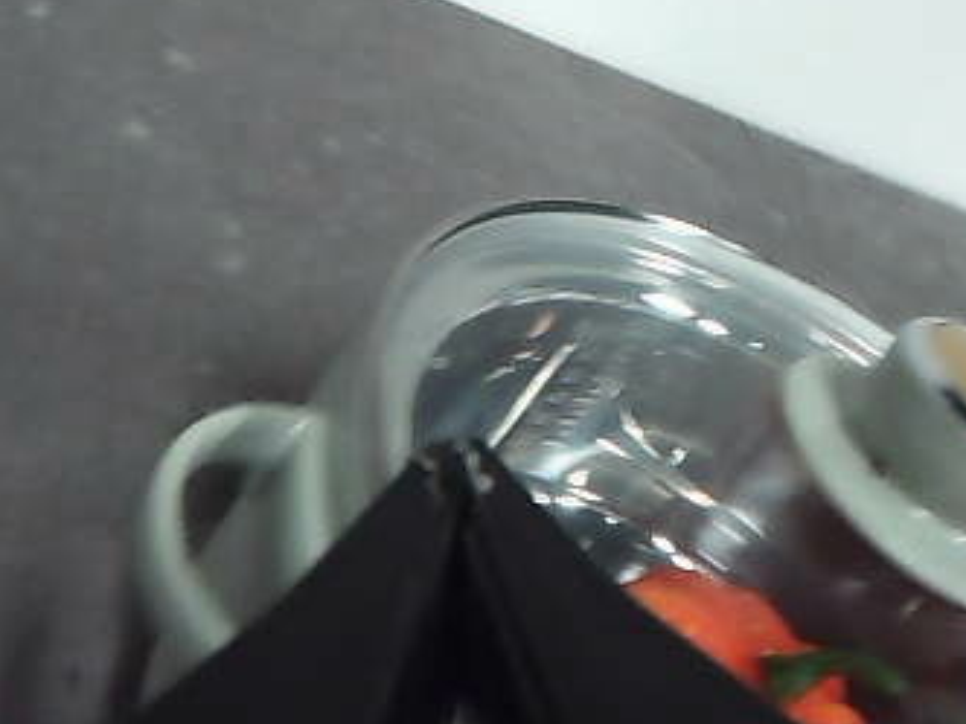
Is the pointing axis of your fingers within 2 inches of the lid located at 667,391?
No.
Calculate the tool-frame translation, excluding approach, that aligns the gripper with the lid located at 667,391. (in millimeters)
right by 61 / down by 107
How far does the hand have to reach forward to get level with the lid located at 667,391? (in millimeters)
221
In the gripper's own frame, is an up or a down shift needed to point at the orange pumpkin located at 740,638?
down
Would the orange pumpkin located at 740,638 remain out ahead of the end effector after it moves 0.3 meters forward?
No.
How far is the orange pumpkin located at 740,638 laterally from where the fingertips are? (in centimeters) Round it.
right by 7
